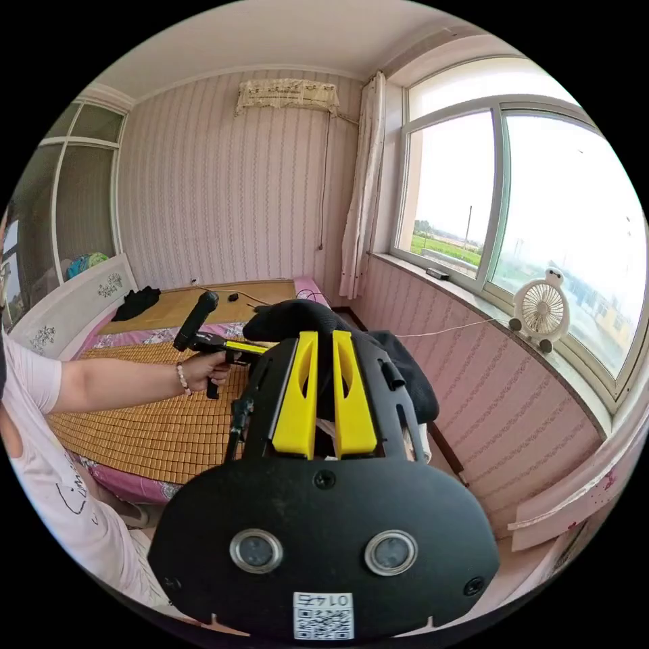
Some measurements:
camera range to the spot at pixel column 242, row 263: 1670 mm.
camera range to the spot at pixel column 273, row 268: 1776 mm.
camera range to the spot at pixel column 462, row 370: 739 mm.
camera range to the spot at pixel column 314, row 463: 47 mm.
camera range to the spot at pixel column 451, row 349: 804 mm.
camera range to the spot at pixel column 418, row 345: 1052 mm.
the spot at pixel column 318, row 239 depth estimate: 1726 mm.
